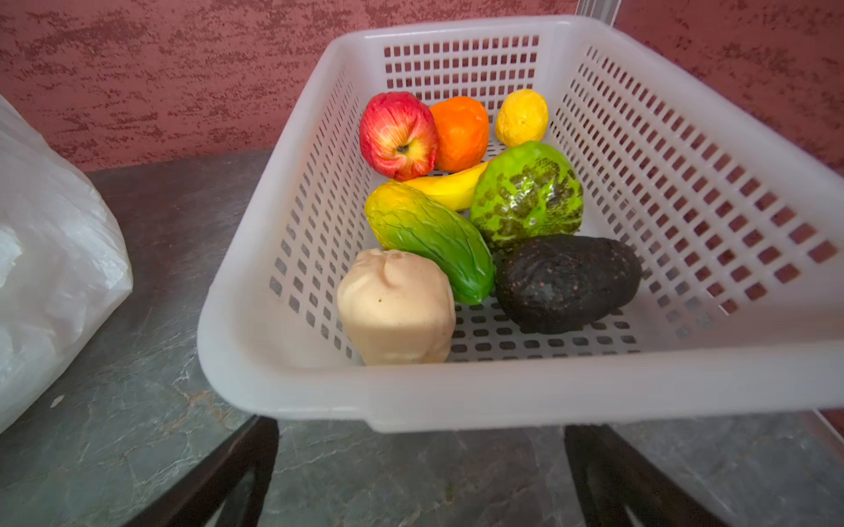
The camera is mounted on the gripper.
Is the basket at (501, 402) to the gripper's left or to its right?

right

